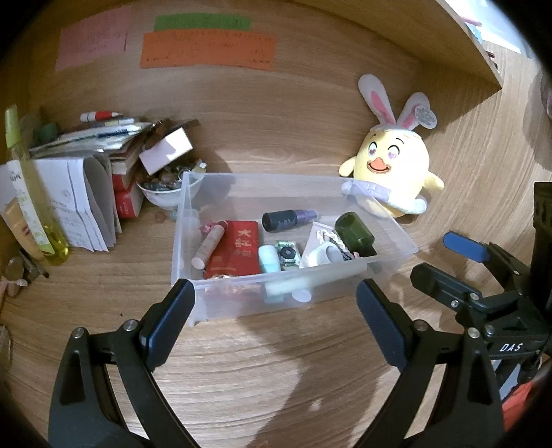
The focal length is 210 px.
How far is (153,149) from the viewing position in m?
0.236

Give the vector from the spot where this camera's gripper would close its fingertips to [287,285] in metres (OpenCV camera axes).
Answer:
(0.010, 0.018, 0.041)

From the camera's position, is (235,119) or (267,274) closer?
(267,274)

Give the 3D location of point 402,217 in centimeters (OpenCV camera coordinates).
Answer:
(27.8, -1.1, 40.6)

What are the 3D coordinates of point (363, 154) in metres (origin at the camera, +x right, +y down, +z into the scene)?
(0.167, -0.131, 0.365)

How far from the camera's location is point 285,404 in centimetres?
13.3

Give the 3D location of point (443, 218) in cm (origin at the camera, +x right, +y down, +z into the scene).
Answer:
(33.0, -0.9, 32.1)

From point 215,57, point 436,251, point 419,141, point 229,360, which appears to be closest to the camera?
point 229,360

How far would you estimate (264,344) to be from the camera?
0.179 m

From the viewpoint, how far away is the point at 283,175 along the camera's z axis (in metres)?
0.282

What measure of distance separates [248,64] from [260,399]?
1.364ft

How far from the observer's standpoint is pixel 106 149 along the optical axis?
0.520 ft

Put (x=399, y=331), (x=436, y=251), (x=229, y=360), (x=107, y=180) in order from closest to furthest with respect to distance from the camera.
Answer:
1. (x=399, y=331)
2. (x=229, y=360)
3. (x=107, y=180)
4. (x=436, y=251)

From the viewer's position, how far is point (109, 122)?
0.205 m

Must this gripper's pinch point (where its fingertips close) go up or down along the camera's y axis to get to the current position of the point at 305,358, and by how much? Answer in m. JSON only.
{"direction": "down", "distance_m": 0.095}

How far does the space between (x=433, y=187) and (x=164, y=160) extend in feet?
1.366

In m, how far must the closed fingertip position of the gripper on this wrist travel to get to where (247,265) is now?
0.091

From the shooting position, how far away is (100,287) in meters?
0.176

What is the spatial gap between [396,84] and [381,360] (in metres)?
0.492

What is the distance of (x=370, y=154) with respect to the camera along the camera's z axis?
1.129 ft

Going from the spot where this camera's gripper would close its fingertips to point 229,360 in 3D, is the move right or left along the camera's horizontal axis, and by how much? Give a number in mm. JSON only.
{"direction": "left", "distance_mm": 41}

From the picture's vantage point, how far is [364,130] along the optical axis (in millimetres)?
391

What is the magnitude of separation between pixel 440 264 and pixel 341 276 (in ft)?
0.900

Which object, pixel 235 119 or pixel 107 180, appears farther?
pixel 235 119

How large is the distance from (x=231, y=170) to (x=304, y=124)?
15.8 centimetres

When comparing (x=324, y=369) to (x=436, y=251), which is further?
(x=436, y=251)

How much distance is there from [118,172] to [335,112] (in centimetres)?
37.2
